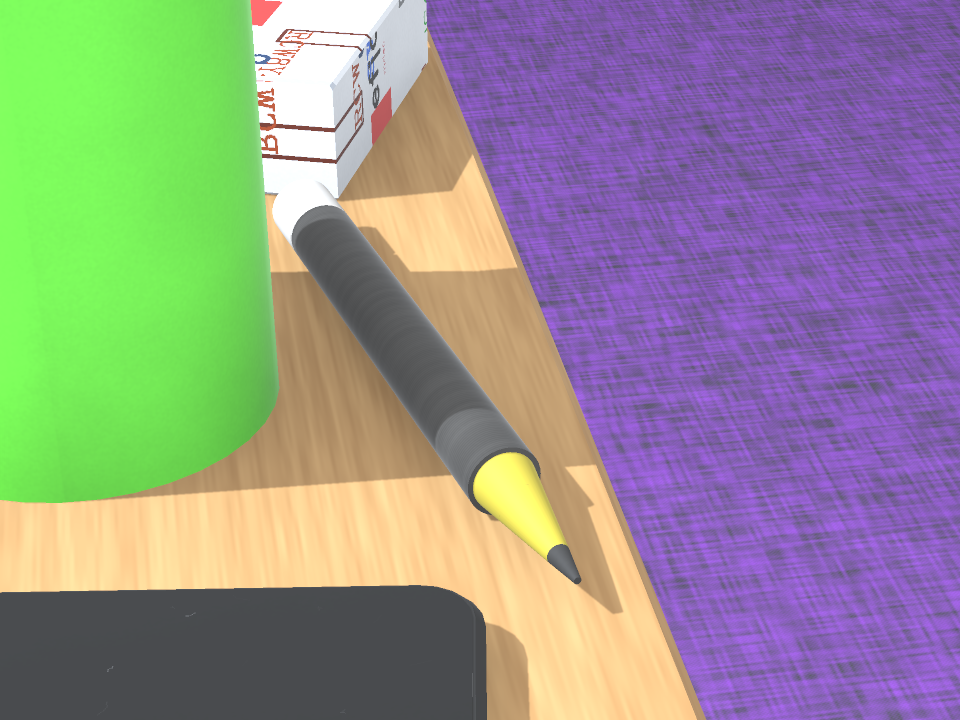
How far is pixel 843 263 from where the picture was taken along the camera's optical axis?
6.921 feet

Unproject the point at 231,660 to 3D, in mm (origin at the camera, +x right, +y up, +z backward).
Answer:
(-36, -44, -324)

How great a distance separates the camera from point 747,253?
213.1 cm

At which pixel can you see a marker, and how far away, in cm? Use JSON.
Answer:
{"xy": [422, 370], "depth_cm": 38.9}

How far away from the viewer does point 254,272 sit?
38.4 centimetres

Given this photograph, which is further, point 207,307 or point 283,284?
point 283,284

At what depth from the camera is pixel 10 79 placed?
0.338m

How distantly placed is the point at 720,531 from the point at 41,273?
1.397m

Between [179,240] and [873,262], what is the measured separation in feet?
5.904

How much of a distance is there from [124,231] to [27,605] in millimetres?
62

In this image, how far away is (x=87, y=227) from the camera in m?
0.353

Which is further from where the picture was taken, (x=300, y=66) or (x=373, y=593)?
(x=300, y=66)

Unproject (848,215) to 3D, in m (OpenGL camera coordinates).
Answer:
(0.366, 0.144, -2.199)

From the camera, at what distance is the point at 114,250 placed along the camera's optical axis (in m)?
0.356

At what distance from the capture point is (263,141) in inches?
18.68

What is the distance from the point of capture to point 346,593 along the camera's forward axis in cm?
33.8

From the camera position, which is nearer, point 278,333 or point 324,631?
point 324,631

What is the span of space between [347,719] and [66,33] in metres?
0.112
